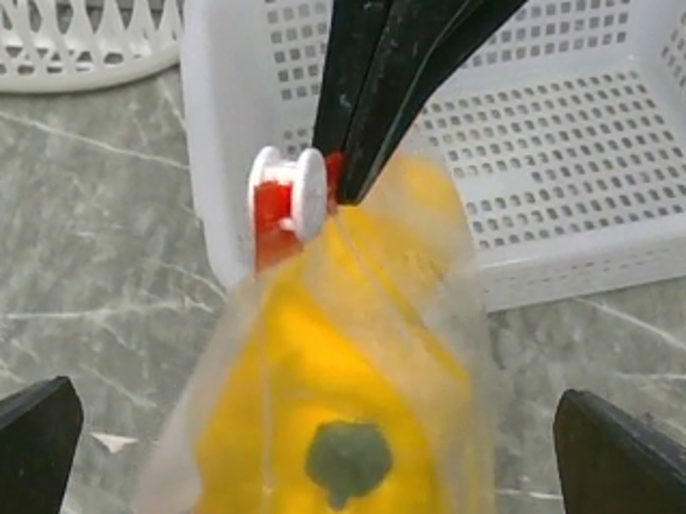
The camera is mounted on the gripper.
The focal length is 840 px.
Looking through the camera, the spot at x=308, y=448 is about 20 cm away.
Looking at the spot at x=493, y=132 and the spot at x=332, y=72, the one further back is the spot at x=493, y=132.
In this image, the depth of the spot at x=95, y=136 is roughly 61 cm.
